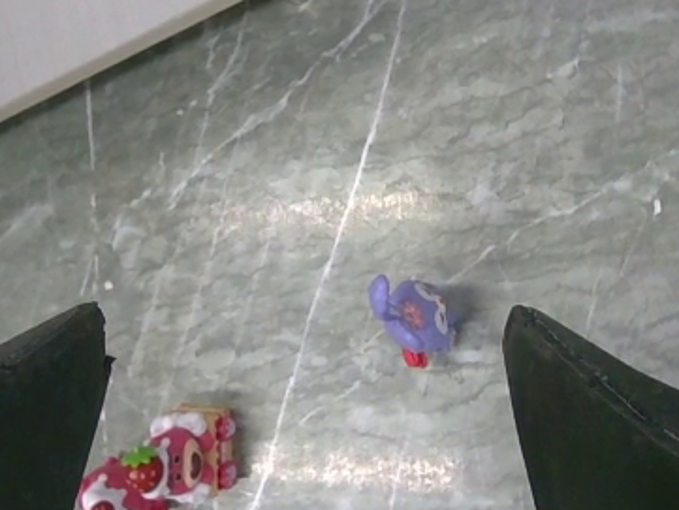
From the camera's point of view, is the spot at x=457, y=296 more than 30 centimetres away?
Yes
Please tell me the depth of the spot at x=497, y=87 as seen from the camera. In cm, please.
~39.5 centimetres
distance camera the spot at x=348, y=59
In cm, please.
~42.3 centimetres
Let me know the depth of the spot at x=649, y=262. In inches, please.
~14.6 inches
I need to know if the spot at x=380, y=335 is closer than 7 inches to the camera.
No
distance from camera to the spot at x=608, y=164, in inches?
~14.8 inches
